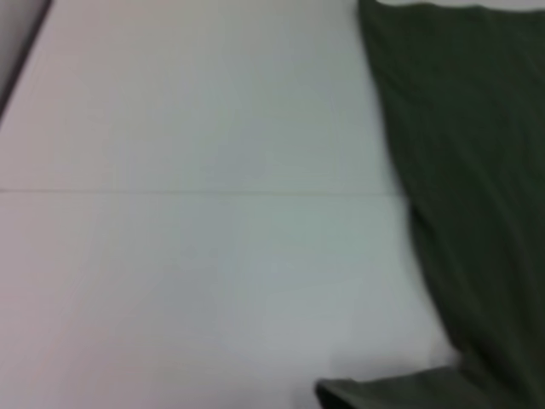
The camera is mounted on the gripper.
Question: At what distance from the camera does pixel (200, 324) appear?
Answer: Close to 30.0 centimeters.

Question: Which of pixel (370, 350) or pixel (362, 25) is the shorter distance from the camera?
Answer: That's pixel (370, 350).

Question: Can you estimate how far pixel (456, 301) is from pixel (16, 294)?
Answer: Somewhere around 25.9 centimeters.

